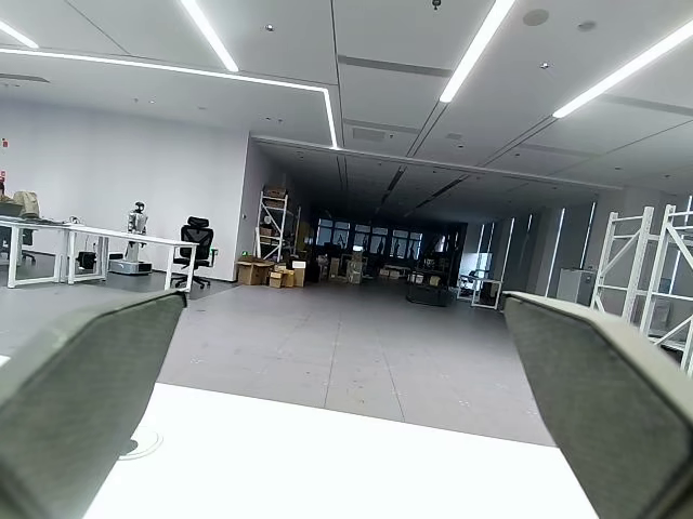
Of the spot at pixel (436, 486) and the spot at pixel (595, 455), is the latter farther from the camera?
=> No
Taking 860 mm as the threshold, is the spot at pixel (200, 457) beyond it from the camera?
=> No
Check: the spot at pixel (170, 403) nearer than 280 mm to camera?
=> No
Taking depth into account, what's the distance between the spot at pixel (216, 457) and the spot at pixel (400, 484)? (Unit: millimeters)
=> 203 mm
